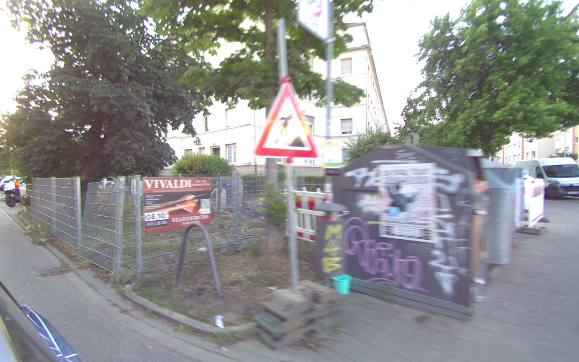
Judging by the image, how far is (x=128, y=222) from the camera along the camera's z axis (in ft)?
29.9

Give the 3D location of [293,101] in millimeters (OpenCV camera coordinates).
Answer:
(86, -747, 2957)

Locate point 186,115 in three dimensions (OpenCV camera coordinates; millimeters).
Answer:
(-3235, -2074, 9905)

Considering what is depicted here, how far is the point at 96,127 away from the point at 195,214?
7.43 metres

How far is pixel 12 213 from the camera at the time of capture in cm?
1386

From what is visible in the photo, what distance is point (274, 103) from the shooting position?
9.18 ft

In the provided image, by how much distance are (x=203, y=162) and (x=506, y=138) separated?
1674cm

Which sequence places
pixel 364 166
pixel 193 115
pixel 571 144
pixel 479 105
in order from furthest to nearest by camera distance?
1. pixel 571 144
2. pixel 479 105
3. pixel 193 115
4. pixel 364 166

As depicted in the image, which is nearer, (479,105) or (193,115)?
(193,115)

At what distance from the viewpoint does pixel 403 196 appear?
3.32 meters

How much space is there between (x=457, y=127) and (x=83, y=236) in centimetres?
1742

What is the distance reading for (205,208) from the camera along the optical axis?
17.4 ft

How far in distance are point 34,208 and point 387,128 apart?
76837 millimetres

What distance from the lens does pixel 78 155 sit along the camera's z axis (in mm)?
10381

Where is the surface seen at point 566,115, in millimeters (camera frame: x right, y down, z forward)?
(14584, -3245, 15610)

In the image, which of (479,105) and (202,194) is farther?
(479,105)

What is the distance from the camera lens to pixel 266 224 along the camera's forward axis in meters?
7.92

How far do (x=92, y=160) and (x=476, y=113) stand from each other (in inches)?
675

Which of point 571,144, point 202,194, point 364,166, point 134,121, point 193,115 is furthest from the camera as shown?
point 571,144

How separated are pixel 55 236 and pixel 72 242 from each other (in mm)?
1563

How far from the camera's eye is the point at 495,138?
14.9m

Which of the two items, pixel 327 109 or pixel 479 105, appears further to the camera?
pixel 479 105

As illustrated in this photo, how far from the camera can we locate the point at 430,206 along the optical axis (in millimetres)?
3161
